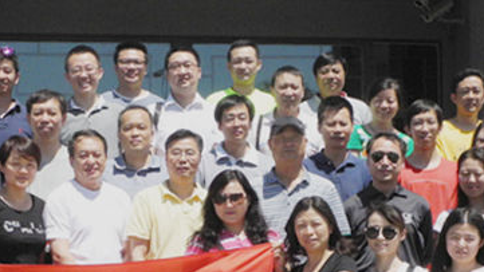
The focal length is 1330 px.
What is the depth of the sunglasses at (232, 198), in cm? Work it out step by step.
Edges: (212, 199), (247, 198)
Physical span ≈ 15.6 cm
Apparent span = √((247 - 212)² + (199 - 198)²) = 35 px
Distance = focal length × physical span / apparent span = 1330 × 15.6 / 35 = 592.8 cm
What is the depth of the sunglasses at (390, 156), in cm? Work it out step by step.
Edges: (370, 156), (399, 158)
Physical span ≈ 14.4 cm
Apparent span = √((399 - 370)² + (158 - 156)²) = 29 px
Distance = focal length × physical span / apparent span = 1330 × 14.4 / 29 = 660.4 cm
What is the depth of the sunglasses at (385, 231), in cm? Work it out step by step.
Edges: (365, 233), (398, 233)
Physical span ≈ 14.3 cm
Apparent span = 398 - 365 = 33 px
Distance = focal length × physical span / apparent span = 1330 × 14.3 / 33 = 576.3 cm
